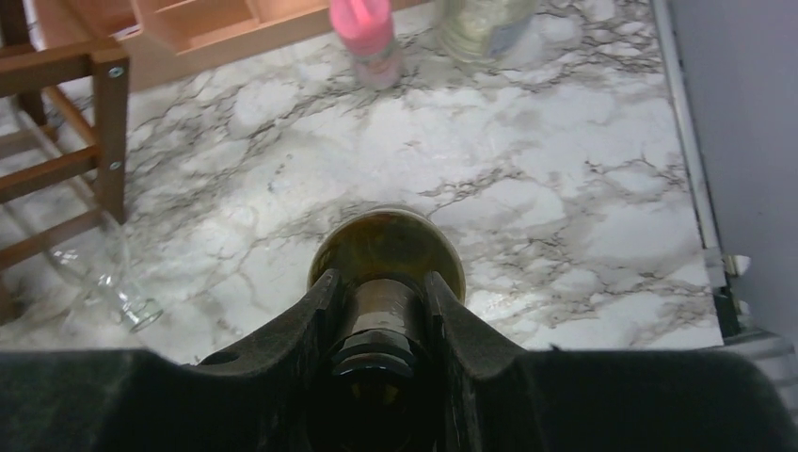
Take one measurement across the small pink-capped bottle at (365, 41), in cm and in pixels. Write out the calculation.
True size: about 3.6 cm
Edges: (346, 46), (394, 36)
Size in the image = sqrt((394 - 346)^2 + (46 - 36)^2) = 49 px
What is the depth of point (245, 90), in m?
0.409
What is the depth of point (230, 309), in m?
0.418
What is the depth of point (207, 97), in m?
0.412
